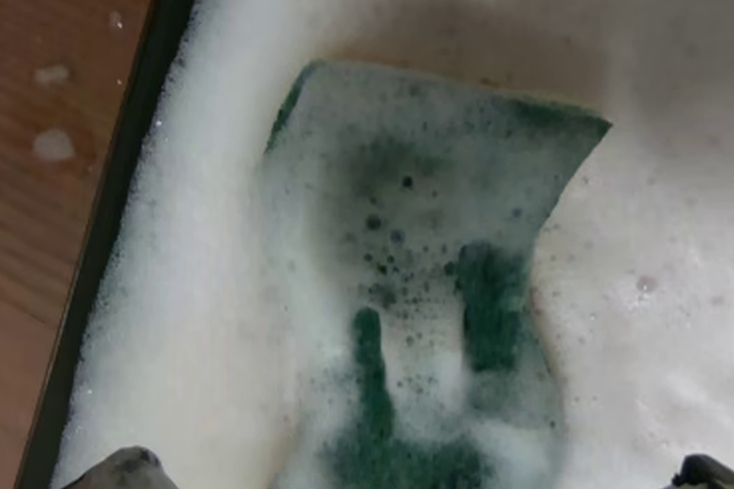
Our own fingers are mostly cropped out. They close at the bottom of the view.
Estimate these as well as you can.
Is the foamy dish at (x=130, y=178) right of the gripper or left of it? Left.
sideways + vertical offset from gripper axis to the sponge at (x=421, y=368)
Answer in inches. 0.1 inches to the right, 1.0 inches down.
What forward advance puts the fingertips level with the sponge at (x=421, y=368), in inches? 2.6 inches.
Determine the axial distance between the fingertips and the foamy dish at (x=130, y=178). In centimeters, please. 10.1 centimeters.
